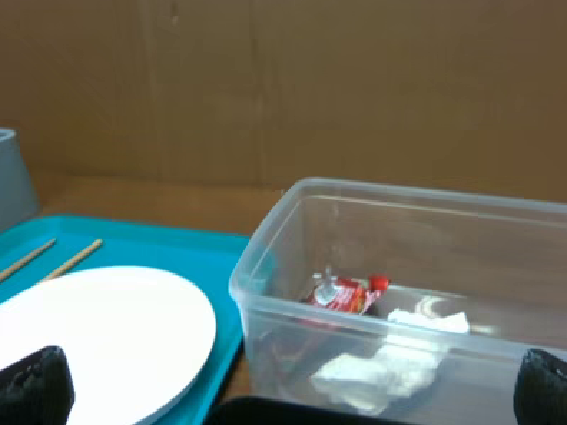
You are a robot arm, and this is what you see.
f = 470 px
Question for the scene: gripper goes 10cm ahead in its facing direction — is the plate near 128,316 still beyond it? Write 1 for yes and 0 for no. 1
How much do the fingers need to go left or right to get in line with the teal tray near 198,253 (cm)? 9.9 to the left
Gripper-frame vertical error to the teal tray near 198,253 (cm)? 17.9 down
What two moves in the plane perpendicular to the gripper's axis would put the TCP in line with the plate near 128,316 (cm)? 13.5 to the left, 17.2 down
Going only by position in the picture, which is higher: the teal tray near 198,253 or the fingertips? the teal tray near 198,253
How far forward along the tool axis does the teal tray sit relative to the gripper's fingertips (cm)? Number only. 34.6
